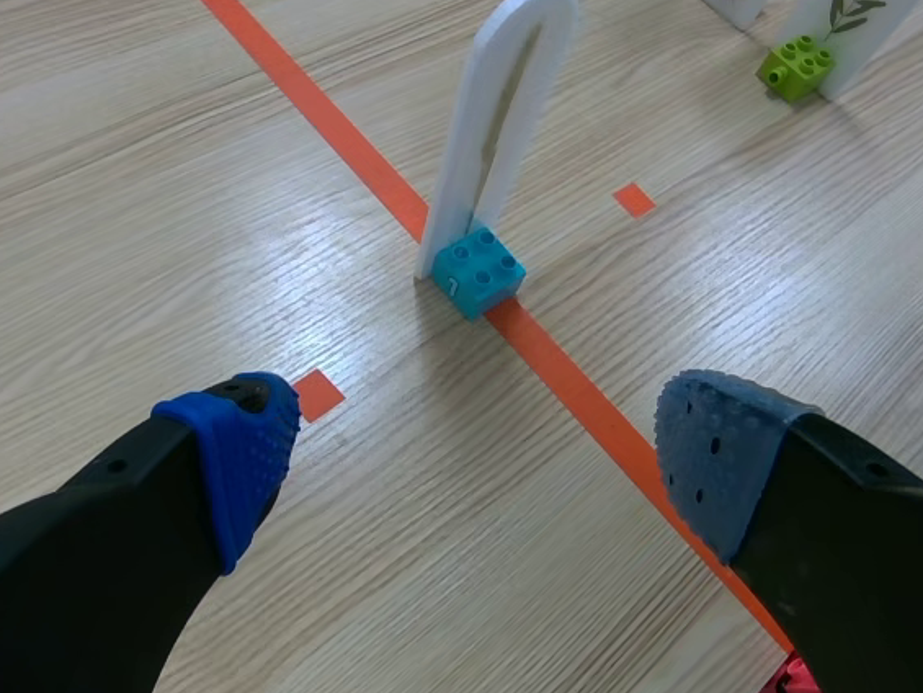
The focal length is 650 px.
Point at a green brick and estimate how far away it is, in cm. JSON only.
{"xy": [798, 61], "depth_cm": 40.5}
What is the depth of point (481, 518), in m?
0.27
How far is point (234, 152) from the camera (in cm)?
33.5
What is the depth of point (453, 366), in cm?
29.8
